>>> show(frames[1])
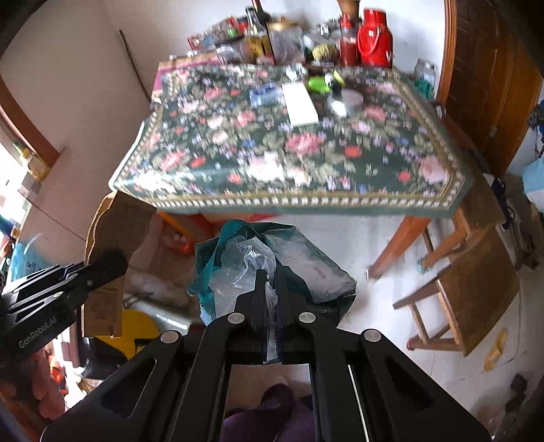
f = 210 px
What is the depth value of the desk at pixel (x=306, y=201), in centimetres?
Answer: Looks like 35.0 cm.
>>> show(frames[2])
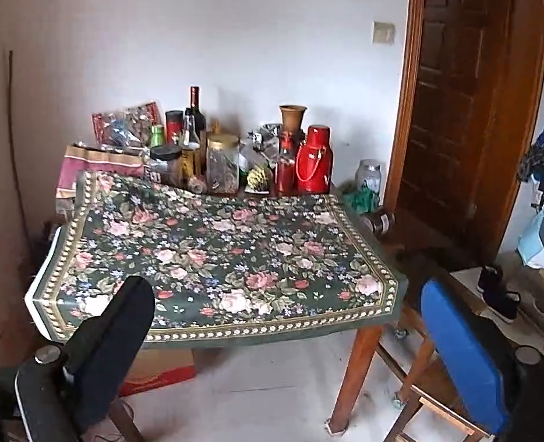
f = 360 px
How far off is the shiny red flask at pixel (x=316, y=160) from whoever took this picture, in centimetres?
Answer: Around 98.3 cm.
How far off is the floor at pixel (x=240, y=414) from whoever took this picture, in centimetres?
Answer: Somewhere near 115.1 cm.
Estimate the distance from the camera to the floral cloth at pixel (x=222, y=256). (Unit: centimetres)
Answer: About 76.3 cm.
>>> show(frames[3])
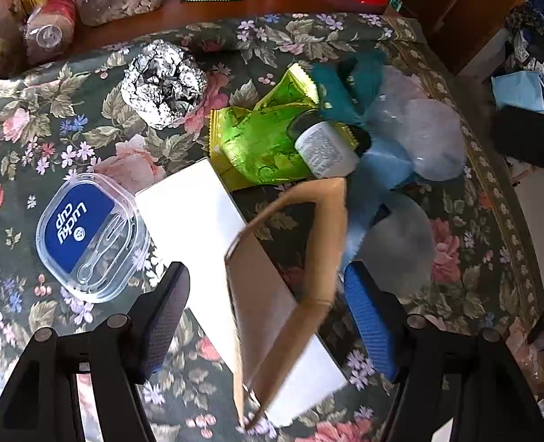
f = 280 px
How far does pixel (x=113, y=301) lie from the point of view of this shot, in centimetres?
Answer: Pixel (x=113, y=301) sits about 14.1 cm away.
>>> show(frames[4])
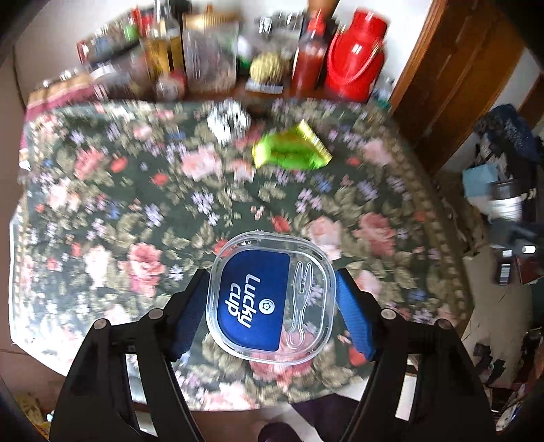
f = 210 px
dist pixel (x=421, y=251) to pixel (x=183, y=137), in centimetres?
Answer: They're about 35.9 cm apart.
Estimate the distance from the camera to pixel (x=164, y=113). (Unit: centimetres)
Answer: Maybe 28.4 cm.
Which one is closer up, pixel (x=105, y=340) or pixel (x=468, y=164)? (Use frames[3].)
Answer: The closer one is pixel (x=105, y=340).
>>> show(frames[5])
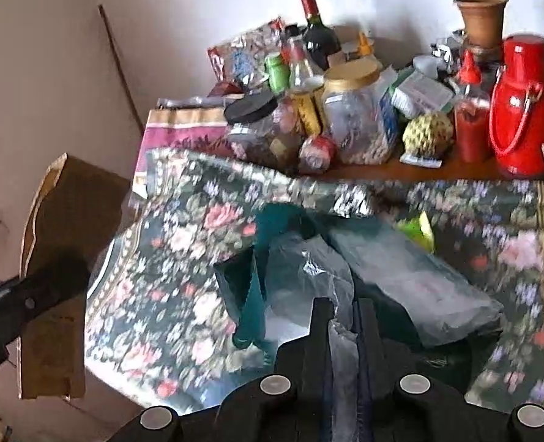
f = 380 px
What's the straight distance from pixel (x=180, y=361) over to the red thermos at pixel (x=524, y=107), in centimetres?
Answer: Looks like 54.0 cm.
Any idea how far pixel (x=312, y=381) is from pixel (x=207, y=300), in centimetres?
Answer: Roughly 44.8 cm in a straight line.
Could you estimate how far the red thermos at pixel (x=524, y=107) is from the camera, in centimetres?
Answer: Depth: 37.1 cm.
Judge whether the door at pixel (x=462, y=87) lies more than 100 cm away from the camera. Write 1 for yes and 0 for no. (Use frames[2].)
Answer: 1
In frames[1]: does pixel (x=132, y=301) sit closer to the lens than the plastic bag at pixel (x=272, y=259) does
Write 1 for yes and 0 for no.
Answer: 0
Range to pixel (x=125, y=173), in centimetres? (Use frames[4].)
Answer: Close to 22.8 cm.
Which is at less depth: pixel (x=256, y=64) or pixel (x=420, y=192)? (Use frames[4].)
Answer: The closer one is pixel (x=420, y=192).
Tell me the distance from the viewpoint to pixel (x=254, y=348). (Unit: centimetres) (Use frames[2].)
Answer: 143.8 cm, roughly.
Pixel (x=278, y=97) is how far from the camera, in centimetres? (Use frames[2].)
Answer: Close to 123.7 cm.
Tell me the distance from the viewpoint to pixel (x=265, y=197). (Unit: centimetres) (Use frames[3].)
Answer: It's roughly 17.2 cm from the lens.
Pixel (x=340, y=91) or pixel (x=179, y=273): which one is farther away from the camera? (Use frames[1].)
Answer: Pixel (x=179, y=273) sits farther back.
